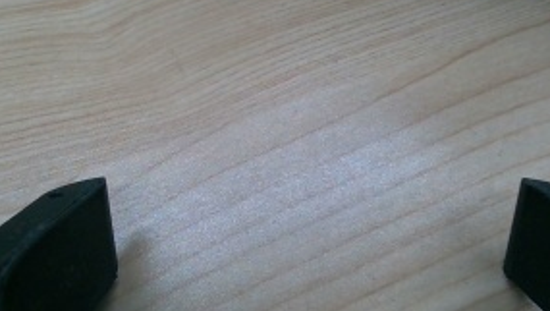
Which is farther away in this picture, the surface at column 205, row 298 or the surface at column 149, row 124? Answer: The surface at column 149, row 124.
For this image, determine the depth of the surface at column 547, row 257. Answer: 3.0 in.
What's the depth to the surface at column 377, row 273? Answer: 4.0 in.
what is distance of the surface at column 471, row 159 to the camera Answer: 4.6 in.
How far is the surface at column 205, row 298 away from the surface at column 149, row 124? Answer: 2.1 in.
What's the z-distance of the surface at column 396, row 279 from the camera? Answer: 4.0 in.
